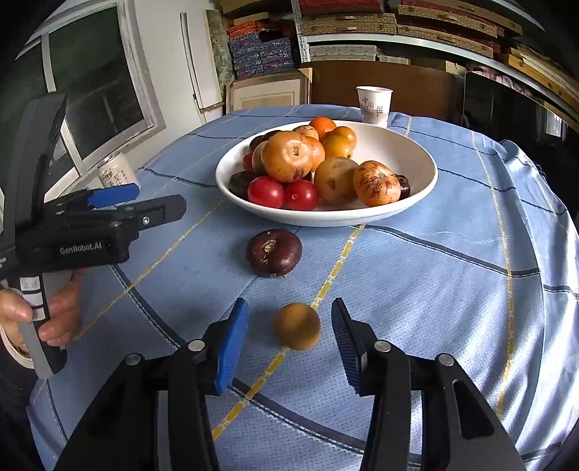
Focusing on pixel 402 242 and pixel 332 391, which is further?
pixel 402 242

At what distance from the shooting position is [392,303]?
13.8cm

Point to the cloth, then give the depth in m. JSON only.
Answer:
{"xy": [434, 289], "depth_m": 0.138}

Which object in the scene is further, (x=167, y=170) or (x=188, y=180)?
(x=167, y=170)

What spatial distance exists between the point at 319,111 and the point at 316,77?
2.777ft

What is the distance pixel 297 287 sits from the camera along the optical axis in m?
0.160

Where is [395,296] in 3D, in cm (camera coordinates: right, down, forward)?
(7.5, 4.2, 14.1)

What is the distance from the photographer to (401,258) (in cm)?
16.3

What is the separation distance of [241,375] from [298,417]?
0.045 m

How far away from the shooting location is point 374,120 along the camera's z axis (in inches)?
14.96

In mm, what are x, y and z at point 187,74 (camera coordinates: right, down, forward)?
(-679, -1085, 1091)

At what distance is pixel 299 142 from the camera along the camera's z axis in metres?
0.173

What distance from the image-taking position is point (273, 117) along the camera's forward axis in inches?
20.49

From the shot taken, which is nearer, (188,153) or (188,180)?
(188,180)

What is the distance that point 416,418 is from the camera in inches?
3.09

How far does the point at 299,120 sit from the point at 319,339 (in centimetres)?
48.0

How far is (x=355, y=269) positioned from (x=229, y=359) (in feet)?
0.391

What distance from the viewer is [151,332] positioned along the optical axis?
14.3cm
